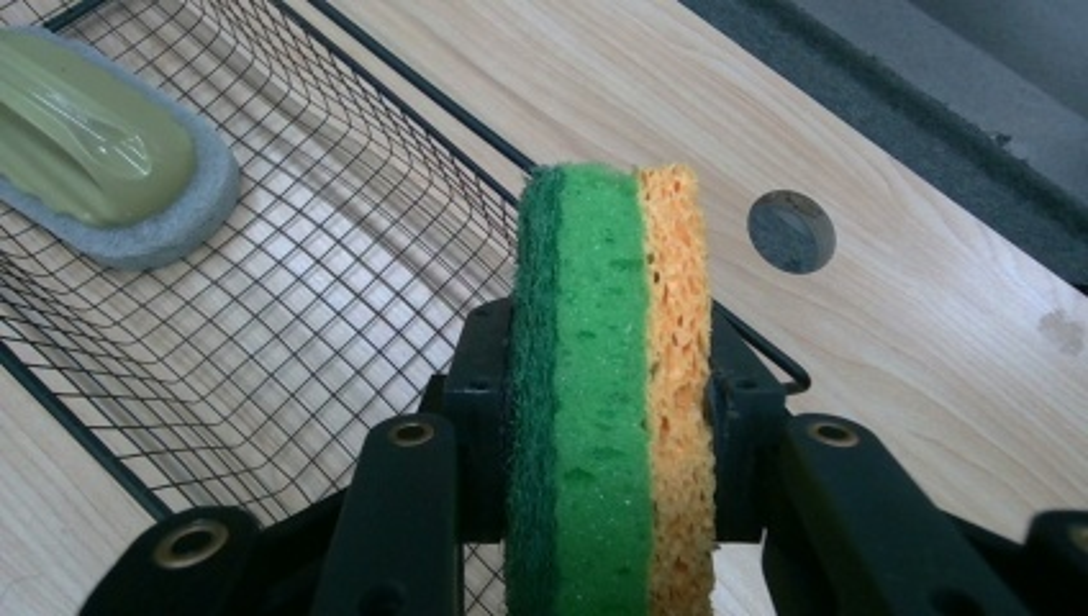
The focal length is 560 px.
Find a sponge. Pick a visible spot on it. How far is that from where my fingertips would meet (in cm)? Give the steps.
Where the fingertips would meet: at (587, 340), depth ≈ 11.2 cm
Sponge: at (609, 506), depth ≈ 6.9 cm
Forward = object depth - fingertip depth = 6.9 - 11.2 = -4.3 cm
Right of the fingertips ≈ -0.1 cm
Down from the fingertips ≈ 1.8 cm
Distance = sqrt(forward^2 + right^2 + down^2) = sqrt((-4.3)^2 + (-0.1)^2 + 1.8^2) = 4.7 cm
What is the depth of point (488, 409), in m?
0.076
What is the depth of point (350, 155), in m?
0.281
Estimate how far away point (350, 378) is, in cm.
24.7
